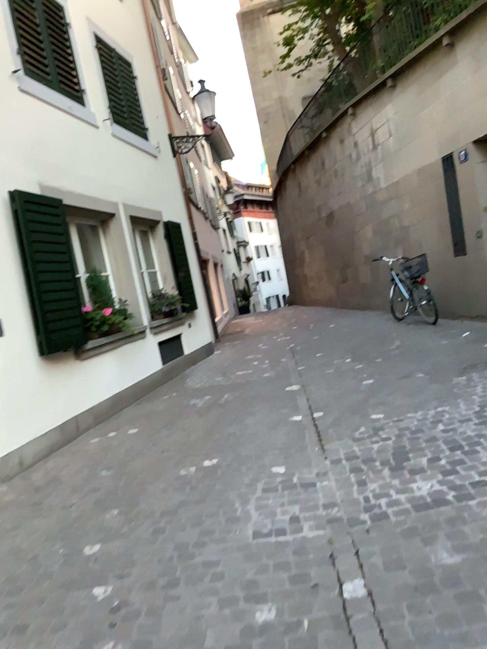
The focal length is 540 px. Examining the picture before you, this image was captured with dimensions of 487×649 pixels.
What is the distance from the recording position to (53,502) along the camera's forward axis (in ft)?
12.0

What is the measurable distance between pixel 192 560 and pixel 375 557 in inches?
34.3

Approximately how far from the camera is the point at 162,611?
7.36 ft

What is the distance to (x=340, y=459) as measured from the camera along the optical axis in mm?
3641

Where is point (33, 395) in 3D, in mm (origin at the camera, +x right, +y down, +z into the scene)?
(-1839, 686, 4742)

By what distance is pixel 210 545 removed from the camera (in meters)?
2.75

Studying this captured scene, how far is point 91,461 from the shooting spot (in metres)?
4.38

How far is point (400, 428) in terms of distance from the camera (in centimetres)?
394

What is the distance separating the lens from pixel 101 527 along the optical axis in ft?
10.3

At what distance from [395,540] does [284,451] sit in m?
1.55

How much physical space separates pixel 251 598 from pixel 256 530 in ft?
1.99

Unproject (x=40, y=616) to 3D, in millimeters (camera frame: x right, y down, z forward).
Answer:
(-883, 1308, 2363)

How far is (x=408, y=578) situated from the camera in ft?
7.18

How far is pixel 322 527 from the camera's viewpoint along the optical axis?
2.76m

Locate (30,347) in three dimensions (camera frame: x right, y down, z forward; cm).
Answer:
(-190, 27, 483)
